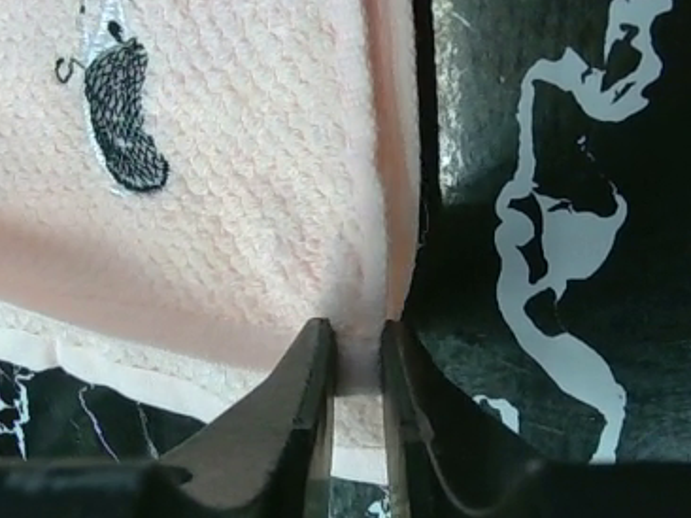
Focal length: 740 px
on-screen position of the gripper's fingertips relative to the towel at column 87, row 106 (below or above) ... below
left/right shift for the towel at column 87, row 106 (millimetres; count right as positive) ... -61
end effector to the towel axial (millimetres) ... 50
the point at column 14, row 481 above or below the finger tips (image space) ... below
